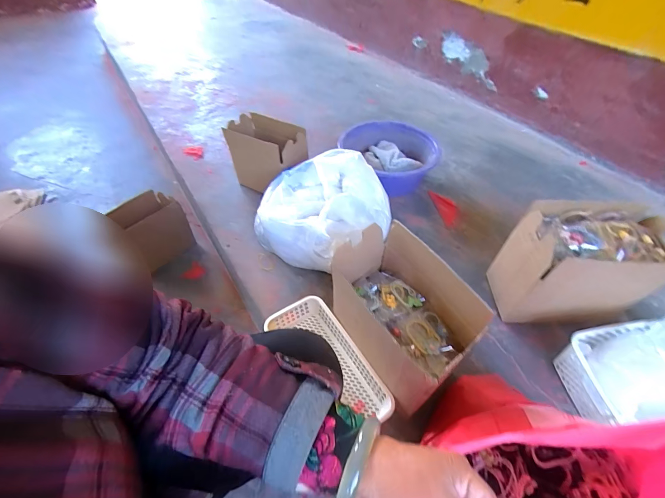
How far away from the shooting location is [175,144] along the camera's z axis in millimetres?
1205

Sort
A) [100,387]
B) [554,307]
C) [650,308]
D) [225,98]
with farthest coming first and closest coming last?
[225,98], [650,308], [554,307], [100,387]

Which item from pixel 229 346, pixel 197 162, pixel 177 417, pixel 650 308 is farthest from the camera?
pixel 197 162

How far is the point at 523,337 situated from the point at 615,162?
810mm

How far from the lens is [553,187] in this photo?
971mm

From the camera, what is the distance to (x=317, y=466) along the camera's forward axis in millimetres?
242

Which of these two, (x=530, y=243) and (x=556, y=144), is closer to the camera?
(x=530, y=243)

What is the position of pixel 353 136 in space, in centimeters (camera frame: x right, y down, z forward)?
(6.4, -35.2, 100.0)

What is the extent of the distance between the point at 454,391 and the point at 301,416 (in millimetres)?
407

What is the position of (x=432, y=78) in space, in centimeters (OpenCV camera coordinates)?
(43.4, -74.3, 139.3)

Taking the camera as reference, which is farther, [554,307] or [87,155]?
[87,155]

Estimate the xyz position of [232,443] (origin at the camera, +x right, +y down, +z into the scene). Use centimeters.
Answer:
(-8.2, 15.8, 26.1)

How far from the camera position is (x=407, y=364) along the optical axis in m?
0.41

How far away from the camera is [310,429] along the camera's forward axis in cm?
24.9

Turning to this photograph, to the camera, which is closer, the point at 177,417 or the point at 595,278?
the point at 177,417

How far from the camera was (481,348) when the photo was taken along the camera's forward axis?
0.63 m

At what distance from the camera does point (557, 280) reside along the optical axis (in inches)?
21.70

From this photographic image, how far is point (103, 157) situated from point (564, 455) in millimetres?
1807

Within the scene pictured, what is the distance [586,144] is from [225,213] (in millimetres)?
1210

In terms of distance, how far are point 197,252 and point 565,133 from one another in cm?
132.4

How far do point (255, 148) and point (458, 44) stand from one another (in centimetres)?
98.9

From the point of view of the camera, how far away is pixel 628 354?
524mm

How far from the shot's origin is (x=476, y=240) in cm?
84.0
